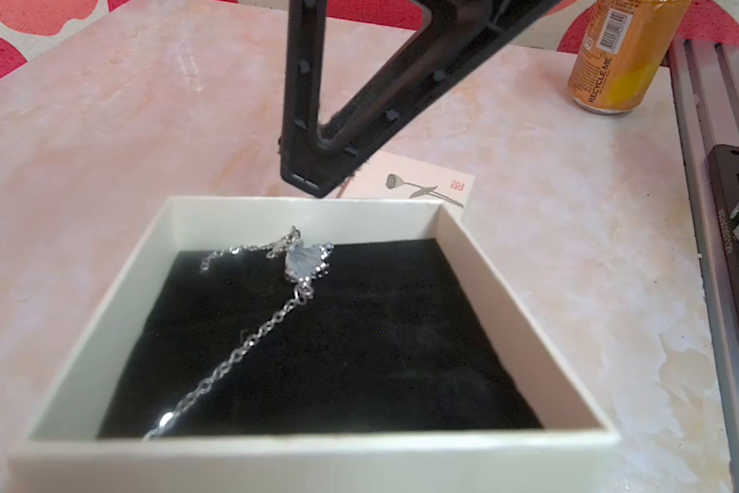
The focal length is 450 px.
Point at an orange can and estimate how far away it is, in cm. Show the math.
Position in the image: (631, 31)
Edge pixels: (593, 12), (667, 50)
Size in the image = √((667 − 593)² + (50 − 12)²) = 83 px
Real size ≈ 6.7 cm
Depth = focal length × real size / size in the image = 450 × 6.7 / 83 = 36.3 cm
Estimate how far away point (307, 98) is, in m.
0.122
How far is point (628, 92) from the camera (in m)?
0.404
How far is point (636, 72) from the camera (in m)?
0.391
